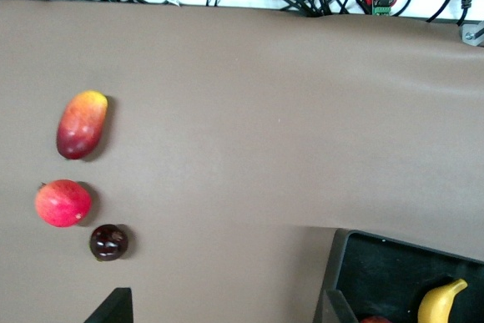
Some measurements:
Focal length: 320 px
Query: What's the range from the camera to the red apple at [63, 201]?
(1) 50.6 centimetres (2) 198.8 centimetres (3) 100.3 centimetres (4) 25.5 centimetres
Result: 1
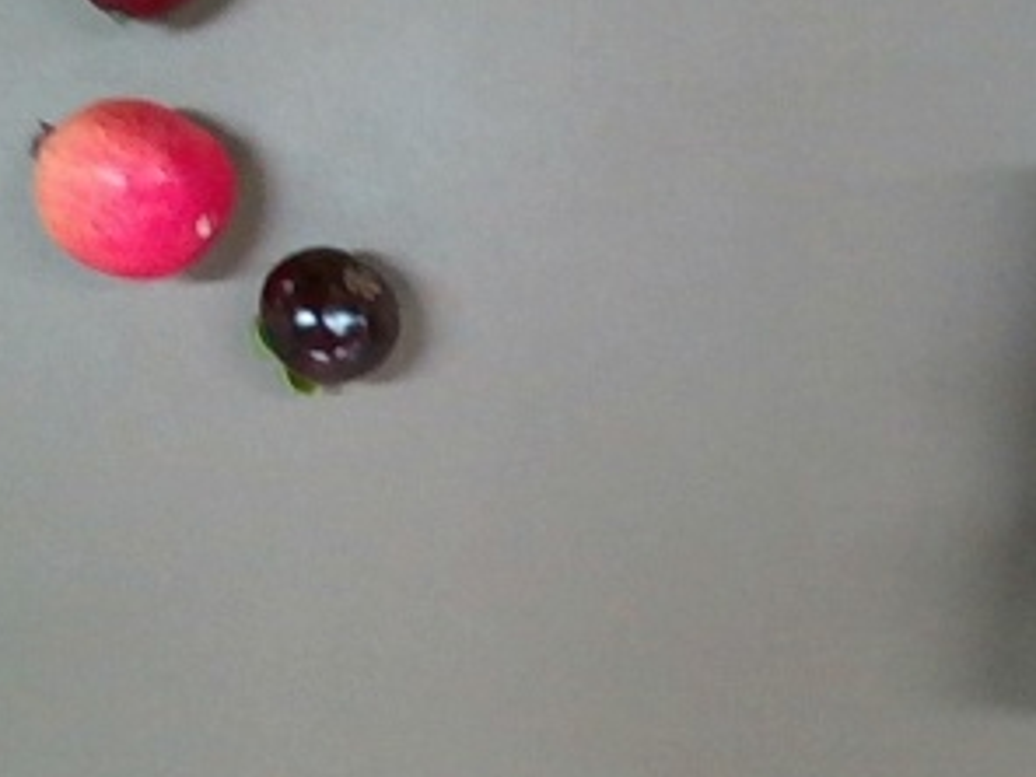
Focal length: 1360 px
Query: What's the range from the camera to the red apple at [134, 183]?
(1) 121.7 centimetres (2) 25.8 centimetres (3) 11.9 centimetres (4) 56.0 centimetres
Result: 4
